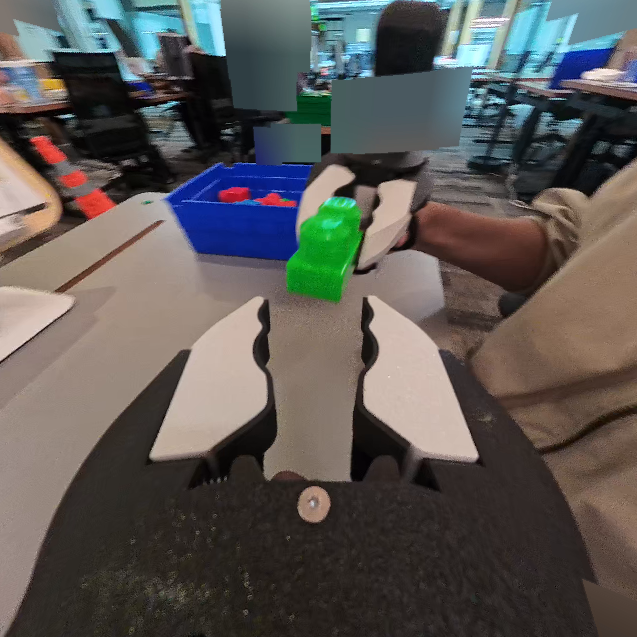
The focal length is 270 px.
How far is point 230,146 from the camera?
3.859 m

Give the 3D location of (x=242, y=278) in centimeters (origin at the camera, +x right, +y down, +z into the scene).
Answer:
(-12.6, -6.5, 44.0)

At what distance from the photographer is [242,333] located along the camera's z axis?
0.100m

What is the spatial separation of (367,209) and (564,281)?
0.671 ft

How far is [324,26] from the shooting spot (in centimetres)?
449.6

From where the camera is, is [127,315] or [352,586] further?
[127,315]

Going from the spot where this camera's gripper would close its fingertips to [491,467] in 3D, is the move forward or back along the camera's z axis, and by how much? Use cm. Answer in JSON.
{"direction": "back", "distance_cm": 8.5}

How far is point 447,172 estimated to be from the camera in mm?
3112

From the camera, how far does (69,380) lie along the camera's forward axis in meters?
0.304

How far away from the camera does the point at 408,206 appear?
19.1 centimetres

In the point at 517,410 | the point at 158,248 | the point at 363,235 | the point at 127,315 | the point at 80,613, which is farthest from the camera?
the point at 158,248

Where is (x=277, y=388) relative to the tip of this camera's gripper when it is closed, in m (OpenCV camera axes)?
(-0.044, 0.086, 0.150)

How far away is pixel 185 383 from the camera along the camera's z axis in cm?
7.9

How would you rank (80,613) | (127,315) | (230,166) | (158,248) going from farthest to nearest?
(230,166), (158,248), (127,315), (80,613)

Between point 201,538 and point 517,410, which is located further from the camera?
point 517,410

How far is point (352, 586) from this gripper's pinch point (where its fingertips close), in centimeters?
11.5

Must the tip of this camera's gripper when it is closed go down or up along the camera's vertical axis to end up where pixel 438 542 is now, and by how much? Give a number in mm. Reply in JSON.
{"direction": "down", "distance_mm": 47}

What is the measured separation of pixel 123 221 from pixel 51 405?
1.570 feet

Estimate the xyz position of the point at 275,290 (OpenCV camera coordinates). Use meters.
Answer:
(-0.066, -0.044, 0.417)

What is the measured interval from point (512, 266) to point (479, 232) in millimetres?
64

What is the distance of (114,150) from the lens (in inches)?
88.35

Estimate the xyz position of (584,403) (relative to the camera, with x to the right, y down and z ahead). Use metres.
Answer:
(0.232, 0.075, 0.233)

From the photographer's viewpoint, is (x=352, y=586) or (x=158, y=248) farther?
(x=158, y=248)

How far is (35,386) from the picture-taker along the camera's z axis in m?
0.300

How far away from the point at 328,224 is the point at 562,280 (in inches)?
10.42

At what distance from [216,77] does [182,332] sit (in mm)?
3724

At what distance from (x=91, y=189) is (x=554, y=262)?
2135 mm
